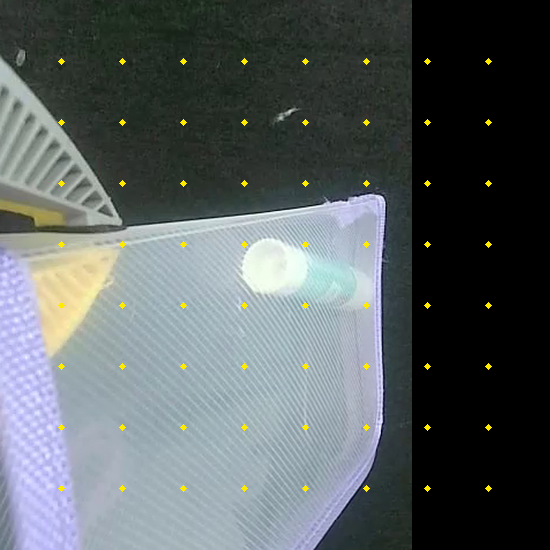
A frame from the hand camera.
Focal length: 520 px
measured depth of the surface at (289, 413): 25.5 cm
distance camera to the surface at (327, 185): 25.5 cm
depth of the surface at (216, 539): 24.0 cm
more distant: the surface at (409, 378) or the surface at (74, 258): The surface at (409, 378)
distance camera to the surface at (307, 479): 26.2 cm
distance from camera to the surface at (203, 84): 24.7 cm
